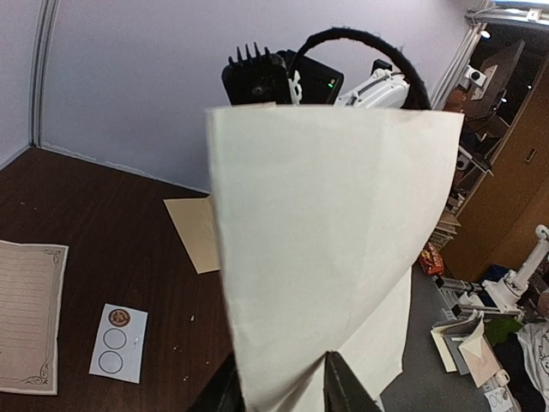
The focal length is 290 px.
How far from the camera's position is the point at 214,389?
0.067 m

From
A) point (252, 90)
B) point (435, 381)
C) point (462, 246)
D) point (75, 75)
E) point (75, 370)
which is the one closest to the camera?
point (252, 90)

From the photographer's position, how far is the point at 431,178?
0.113m

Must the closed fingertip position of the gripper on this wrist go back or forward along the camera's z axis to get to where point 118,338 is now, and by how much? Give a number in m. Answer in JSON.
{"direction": "forward", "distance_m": 0.232}

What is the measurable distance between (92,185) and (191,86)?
1.050ft

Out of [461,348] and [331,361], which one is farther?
[461,348]

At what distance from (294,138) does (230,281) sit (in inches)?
1.35

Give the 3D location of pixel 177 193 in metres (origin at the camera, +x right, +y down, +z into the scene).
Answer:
(-0.245, -0.050, 0.650)

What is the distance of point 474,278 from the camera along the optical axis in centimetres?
228.1

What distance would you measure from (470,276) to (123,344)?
2.883 m

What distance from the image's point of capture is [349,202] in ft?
0.257

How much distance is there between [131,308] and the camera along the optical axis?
0.375 meters

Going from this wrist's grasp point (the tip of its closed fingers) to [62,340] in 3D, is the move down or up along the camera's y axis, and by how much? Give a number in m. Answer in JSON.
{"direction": "down", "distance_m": 0.113}

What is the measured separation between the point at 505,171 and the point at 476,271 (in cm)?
101.5

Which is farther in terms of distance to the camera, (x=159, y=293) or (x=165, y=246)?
(x=165, y=246)

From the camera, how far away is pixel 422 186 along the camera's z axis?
0.354 ft

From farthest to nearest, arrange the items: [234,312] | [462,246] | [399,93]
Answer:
[462,246], [399,93], [234,312]

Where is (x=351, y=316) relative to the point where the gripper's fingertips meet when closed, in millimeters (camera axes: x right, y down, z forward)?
(23, -18, 1)

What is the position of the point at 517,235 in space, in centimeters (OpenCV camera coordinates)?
(214.2, 19.0, 202.6)

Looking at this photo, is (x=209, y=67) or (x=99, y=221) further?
(x=209, y=67)

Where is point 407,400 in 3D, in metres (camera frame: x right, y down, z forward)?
(0.222, 0.330, 0.409)

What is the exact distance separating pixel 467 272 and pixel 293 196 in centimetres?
299.7

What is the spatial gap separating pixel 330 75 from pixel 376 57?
49.3 centimetres

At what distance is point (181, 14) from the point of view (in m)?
0.506

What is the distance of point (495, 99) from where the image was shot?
492 mm

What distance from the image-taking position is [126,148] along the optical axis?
0.664 meters

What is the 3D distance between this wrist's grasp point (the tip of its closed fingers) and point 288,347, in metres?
0.020
